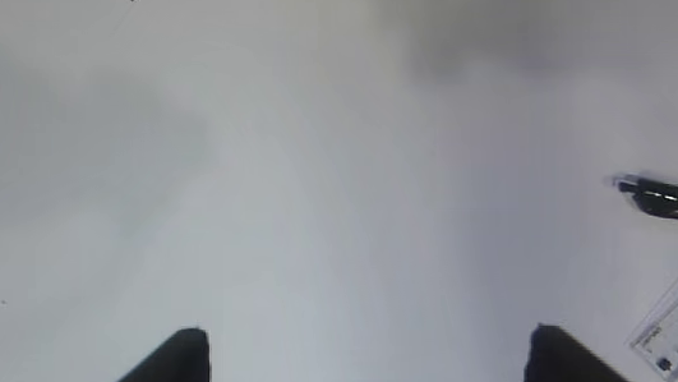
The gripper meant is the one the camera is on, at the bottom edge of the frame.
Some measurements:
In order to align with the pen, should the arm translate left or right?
right

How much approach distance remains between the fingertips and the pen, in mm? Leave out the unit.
180

